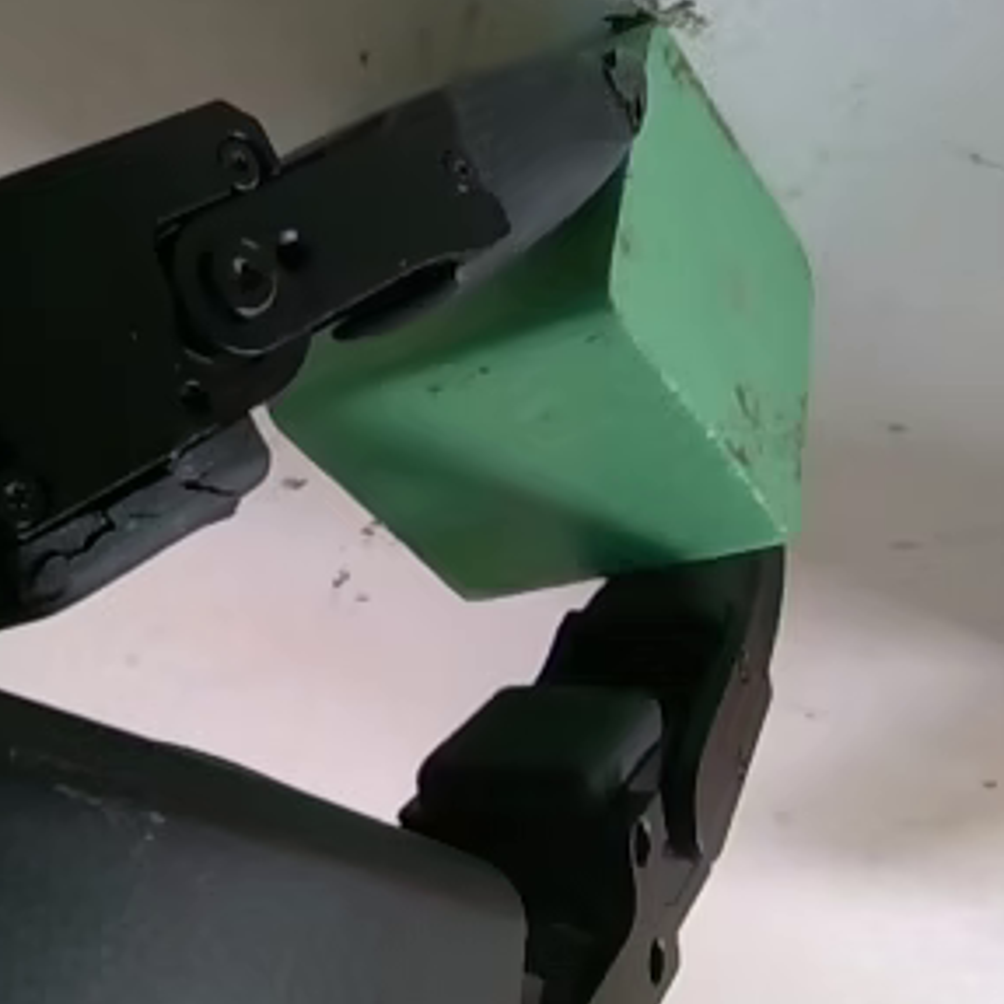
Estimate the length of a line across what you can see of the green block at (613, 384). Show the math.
Actual size ≈ 6.3 cm
Opposite edges: (426, 564), (785, 221)
Size in pixels = √((785 − 426)² + (564 − 221)²) = 497 px
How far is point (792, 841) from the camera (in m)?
0.33
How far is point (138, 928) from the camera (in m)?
0.07
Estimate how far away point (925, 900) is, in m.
0.34
